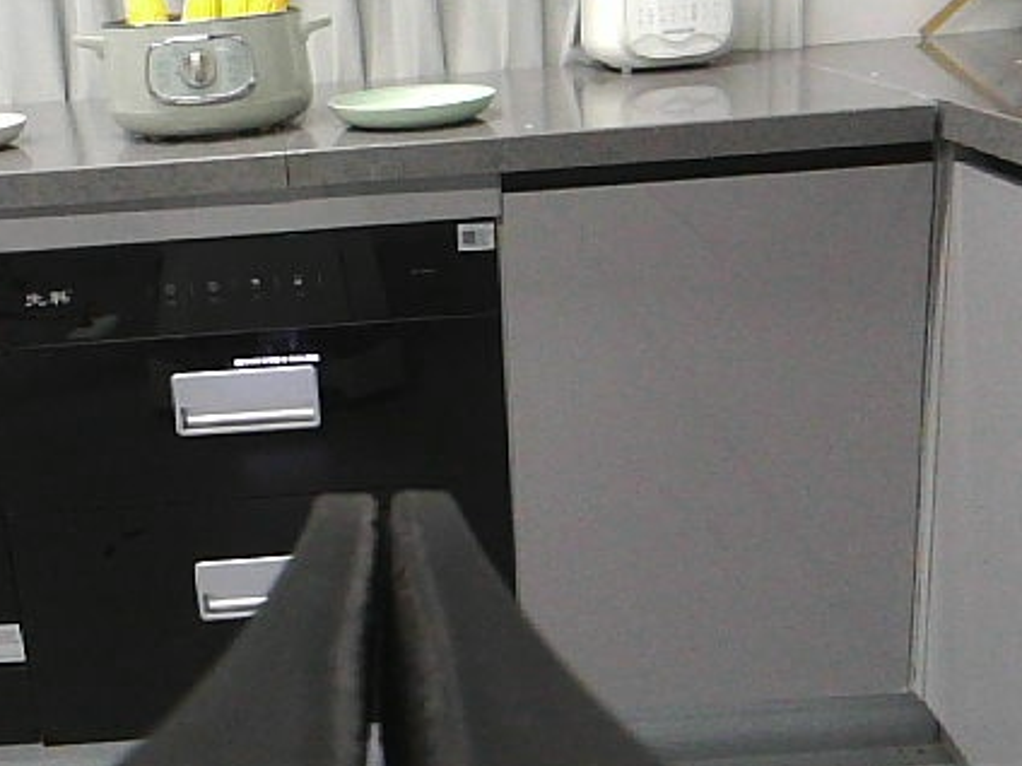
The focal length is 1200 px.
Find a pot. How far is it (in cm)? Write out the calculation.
Pixel: (206, 78)
Edge pixels: (200, 20), (209, 133)
Span in the image = sqrt((209 - 200)^2 + (133 - 20)^2) = 113 px
True span ≈ 12.4 cm
Depth = focal length * true span / span in the image = 1200 * 12.4 / 113 = 131.7 cm
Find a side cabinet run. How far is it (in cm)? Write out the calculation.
Pixel: (714, 338)
Edge pixels: (511, 456), (918, 435)
Span in the image = sqrt((918 - 511)^2 + (456 - 435)^2) = 408 px
True span ≈ 45.7 cm
Depth = focal length * true span / span in the image = 1200 * 45.7 / 408 = 134.4 cm
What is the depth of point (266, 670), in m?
0.084
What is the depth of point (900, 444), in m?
1.365
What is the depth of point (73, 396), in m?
1.349
